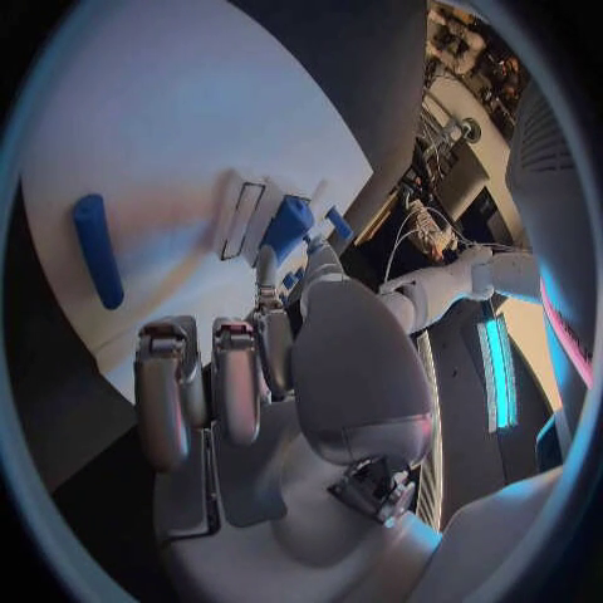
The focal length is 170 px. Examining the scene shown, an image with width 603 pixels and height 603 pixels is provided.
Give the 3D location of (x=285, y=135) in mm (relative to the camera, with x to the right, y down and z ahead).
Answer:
(-8, -90, 94)

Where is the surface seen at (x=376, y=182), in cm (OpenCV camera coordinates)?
(17.7, -21.2, 31.9)

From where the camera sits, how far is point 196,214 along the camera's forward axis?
0.294ft

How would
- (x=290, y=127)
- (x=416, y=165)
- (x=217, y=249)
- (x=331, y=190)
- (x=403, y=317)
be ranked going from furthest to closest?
1. (x=416, y=165)
2. (x=403, y=317)
3. (x=331, y=190)
4. (x=217, y=249)
5. (x=290, y=127)

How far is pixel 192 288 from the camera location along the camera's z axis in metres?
0.134

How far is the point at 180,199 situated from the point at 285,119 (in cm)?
7.5

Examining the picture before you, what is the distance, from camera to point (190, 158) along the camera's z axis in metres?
0.063

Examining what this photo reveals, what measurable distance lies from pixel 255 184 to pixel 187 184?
0.134ft

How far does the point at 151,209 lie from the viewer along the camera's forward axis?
0.063m

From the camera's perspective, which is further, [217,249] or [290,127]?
[217,249]

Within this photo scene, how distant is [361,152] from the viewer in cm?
17.9

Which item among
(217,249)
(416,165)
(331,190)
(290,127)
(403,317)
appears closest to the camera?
(290,127)

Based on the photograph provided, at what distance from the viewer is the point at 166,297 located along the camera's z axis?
0.113 m

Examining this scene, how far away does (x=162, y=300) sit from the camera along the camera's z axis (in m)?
0.111

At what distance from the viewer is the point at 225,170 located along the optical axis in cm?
8.4

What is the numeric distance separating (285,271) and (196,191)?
208 mm

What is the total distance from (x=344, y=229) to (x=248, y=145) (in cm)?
16.8

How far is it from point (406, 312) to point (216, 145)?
14.11 inches

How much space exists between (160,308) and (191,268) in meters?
0.040

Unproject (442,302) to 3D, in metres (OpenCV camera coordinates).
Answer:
(0.342, 0.002, 0.310)

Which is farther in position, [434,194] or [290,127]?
[434,194]

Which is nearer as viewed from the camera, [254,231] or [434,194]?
[254,231]

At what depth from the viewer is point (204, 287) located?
146 millimetres
